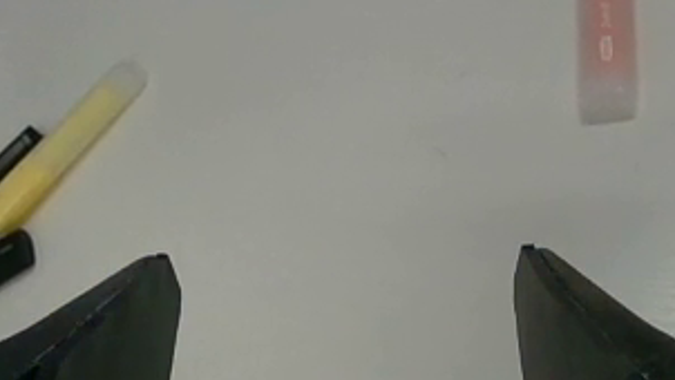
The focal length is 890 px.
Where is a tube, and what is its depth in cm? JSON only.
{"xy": [606, 7], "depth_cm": 39.1}
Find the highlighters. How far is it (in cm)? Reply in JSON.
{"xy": [59, 146], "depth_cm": 48.4}
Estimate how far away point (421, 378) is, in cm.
35.7
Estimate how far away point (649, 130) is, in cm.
36.9
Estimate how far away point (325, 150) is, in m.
0.429
